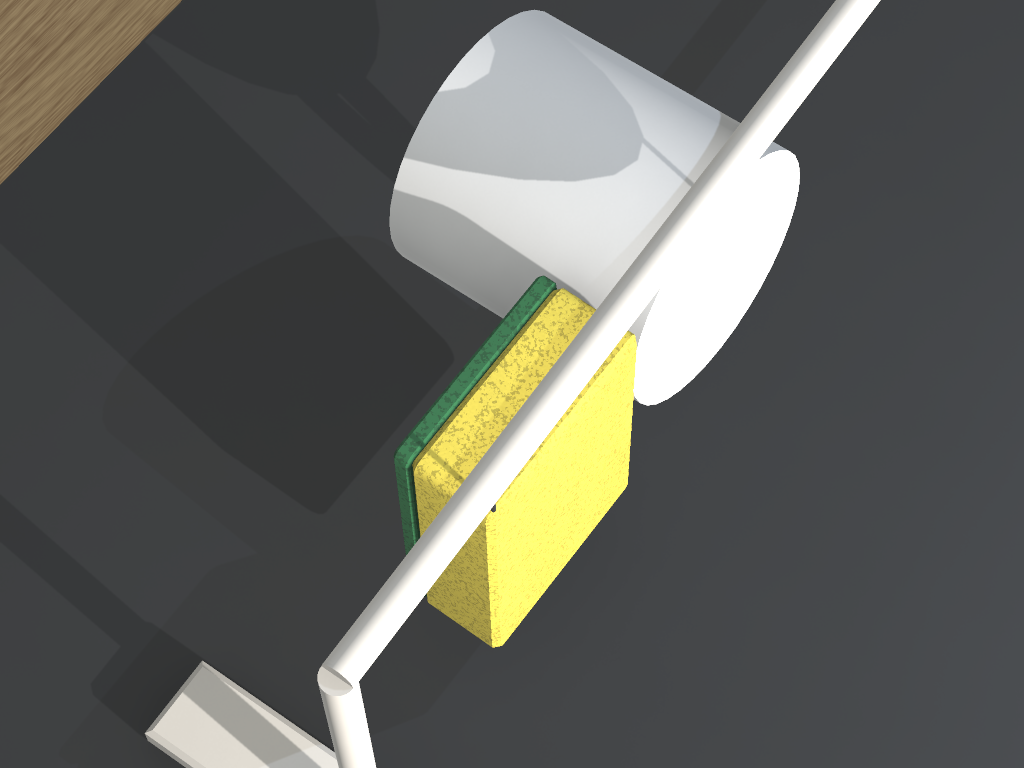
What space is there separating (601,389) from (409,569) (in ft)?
0.30

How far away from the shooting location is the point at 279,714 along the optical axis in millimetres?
921

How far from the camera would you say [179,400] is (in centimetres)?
97.9

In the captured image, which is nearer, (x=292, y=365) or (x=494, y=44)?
(x=494, y=44)

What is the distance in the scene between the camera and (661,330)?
85.0 centimetres

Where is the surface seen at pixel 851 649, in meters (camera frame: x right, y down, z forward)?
(0.111, 0.087, 0.938)

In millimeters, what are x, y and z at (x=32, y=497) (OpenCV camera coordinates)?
(-161, 38, 965)

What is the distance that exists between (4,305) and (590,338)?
0.28 m

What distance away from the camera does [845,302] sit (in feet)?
3.25

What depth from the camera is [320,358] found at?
984 millimetres

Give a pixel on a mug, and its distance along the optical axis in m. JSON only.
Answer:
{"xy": [584, 191], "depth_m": 0.839}

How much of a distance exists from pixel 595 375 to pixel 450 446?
0.05 meters

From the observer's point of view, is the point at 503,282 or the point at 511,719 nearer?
the point at 503,282

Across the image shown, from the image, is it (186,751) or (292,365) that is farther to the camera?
(292,365)

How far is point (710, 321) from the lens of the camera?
885 millimetres

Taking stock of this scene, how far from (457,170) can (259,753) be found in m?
0.20

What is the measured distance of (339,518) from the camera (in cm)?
96.0

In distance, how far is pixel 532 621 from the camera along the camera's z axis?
37.15 inches
